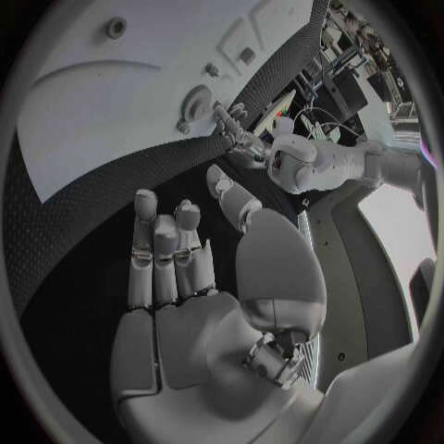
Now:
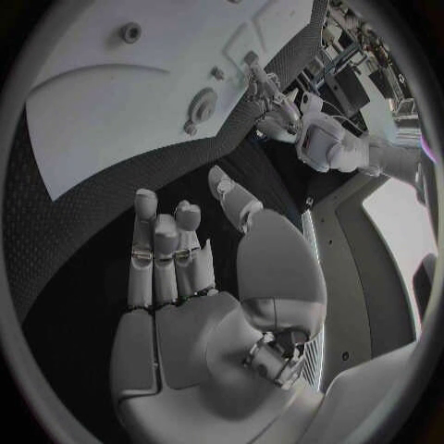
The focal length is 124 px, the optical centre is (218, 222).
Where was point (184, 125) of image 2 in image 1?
[177, 123]
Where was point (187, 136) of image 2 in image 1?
[180, 135]
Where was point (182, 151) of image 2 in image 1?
[176, 150]
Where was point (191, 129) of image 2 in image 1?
[183, 127]
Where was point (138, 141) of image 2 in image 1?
[128, 140]
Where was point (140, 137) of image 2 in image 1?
[130, 136]
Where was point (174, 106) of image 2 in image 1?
[166, 104]
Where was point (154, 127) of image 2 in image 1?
[146, 125]
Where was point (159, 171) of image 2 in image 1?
[152, 171]
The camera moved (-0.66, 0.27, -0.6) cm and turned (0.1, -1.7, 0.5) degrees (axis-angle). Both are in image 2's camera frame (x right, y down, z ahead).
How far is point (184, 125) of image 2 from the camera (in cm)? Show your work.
Same point in image 1: (177, 123)
Lens distortion: too large to triangulate
Depth: about 19.8 cm
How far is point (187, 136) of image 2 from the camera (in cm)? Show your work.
Same point in image 1: (180, 135)
Lens distortion: too large to triangulate
Depth: about 23.6 cm
